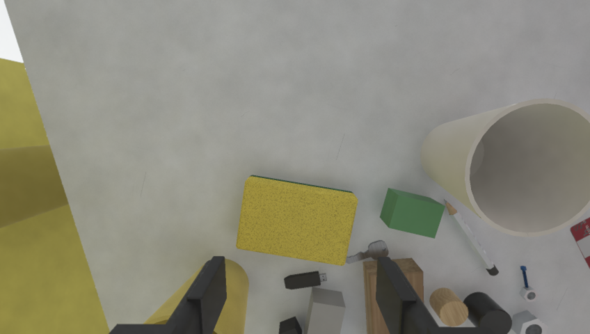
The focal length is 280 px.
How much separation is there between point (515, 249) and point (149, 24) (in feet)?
1.374

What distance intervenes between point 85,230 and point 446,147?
13.72 inches

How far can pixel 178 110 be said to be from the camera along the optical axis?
10.79 inches

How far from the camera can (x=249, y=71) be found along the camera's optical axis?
267 millimetres

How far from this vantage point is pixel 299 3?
0.846 ft

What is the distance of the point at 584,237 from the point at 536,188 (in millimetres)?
141

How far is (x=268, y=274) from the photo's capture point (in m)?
0.298

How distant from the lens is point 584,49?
0.260 m

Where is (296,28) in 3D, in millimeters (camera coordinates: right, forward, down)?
(2, 261, -127)

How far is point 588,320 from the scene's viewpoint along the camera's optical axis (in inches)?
11.81

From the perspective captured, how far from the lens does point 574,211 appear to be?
0.606ft

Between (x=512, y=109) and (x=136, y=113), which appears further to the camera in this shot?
(x=136, y=113)

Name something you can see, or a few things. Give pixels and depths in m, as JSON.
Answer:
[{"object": "key", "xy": [370, 252], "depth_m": 0.289}, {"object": "cylinder", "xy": [449, 307], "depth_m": 0.276}, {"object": "plug", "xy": [304, 280], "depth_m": 0.292}, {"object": "block", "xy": [412, 213], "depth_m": 0.255}, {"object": "cube", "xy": [290, 326], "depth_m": 0.292}, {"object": "sponge", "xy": [296, 220], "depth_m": 0.262}]

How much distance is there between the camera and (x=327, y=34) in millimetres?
261

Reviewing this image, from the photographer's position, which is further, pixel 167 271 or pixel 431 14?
pixel 167 271

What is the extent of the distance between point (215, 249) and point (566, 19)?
0.395 metres

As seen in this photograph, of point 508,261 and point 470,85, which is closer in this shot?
point 470,85

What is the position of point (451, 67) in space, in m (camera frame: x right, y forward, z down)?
(0.145, 0.264, -0.092)
